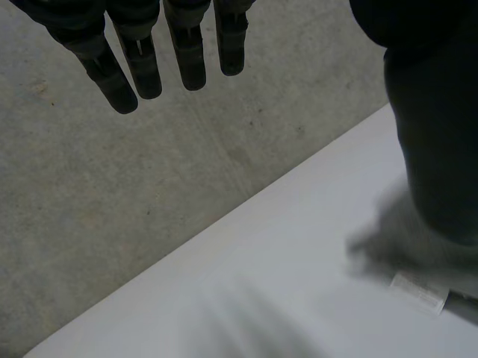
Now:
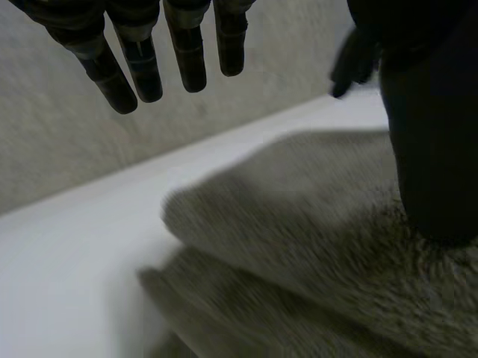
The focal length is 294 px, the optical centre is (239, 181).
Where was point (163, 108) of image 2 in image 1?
[269, 138]
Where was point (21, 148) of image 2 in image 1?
[167, 199]
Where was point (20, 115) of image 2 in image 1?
[162, 171]
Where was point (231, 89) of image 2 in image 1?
[322, 106]
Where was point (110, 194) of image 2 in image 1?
[255, 224]
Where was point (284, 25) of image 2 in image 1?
[358, 33]
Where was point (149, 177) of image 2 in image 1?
[281, 203]
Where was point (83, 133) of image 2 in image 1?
[209, 175]
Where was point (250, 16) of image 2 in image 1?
[326, 34]
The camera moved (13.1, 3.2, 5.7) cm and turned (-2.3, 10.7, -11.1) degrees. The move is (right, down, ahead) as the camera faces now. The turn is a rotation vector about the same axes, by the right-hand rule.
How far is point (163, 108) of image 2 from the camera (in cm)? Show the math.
Match in image 1: (269, 138)
Lens distortion: small
Without the rotation = (269, 138) rotated by (2.3, -10.7, 11.1) degrees = (223, 127)
Shift in x = 223 − 163 = 60 px
Pixels from centre = 223 − 239 = -16 px
Depth = (focal length × move right − pixels from centre × move ahead) / shift = (294 × 13.1 − (-16) × 5.7) / 60 = (3851.4 − (-91.2)) / 60 = 3942.6 / 60 = 65.7 cm
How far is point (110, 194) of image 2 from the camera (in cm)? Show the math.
Match in image 1: (255, 224)
Lens distortion: small
Without the rotation = (255, 224) rotated by (2.3, -10.7, 11.1) degrees = (193, 209)
Shift in x = 193 − 110 = 83 px
Pixels from centre = 193 − 239 = -46 px
Depth = (focal length × move right − pixels from centre × move ahead) / shift = (294 × 13.1 − (-46) × 5.7) / 83 = (3851.4 − (-262.2)) / 83 = 4113.6 / 83 = 49.6 cm
